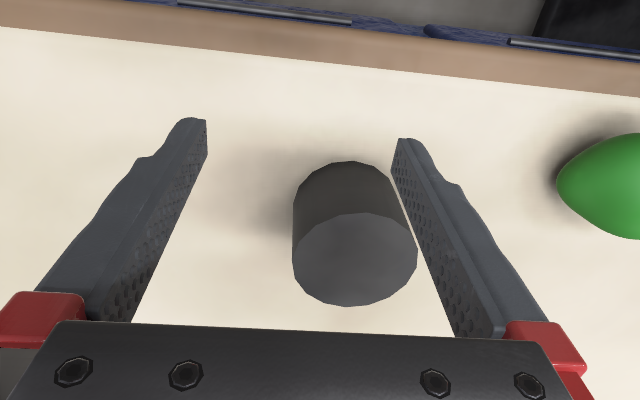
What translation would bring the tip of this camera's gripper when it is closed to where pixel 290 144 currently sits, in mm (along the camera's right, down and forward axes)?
(-15, -20, 130)

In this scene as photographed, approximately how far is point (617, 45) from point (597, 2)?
0.151 meters

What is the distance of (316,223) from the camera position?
252 millimetres

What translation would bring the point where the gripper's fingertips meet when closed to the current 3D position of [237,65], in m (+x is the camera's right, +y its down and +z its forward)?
(-0.049, -0.069, 0.096)

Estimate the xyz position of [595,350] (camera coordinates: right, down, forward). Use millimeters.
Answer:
(336, 183, 466)

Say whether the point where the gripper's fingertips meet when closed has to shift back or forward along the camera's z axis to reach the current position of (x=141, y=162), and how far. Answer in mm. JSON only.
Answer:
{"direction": "back", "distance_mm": 45}

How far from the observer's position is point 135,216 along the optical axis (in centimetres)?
9.9

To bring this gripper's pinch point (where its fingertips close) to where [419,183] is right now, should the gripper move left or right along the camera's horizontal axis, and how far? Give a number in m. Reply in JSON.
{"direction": "right", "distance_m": 0.043}

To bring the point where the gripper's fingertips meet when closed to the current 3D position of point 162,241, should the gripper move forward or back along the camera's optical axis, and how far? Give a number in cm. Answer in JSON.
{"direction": "back", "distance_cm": 5.5}

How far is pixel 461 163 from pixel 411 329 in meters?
0.209

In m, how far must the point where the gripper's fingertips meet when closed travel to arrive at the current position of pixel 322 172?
0.135

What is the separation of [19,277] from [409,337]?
16.55 inches

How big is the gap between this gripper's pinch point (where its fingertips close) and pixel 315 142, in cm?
13.2

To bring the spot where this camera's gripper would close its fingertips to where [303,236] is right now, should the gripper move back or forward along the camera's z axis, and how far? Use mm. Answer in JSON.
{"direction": "forward", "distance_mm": 90}

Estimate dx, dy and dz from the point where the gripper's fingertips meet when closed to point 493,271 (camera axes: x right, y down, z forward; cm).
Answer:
(5.1, 4.2, -7.0)

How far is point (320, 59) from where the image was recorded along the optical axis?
0.867 feet

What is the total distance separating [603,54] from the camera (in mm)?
826

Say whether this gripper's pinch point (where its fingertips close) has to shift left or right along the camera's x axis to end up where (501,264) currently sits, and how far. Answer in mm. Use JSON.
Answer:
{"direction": "right", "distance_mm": 55}

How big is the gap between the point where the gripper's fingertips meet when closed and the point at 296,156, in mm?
137

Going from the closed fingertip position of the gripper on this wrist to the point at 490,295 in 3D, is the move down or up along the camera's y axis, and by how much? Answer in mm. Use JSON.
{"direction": "down", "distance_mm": 46}
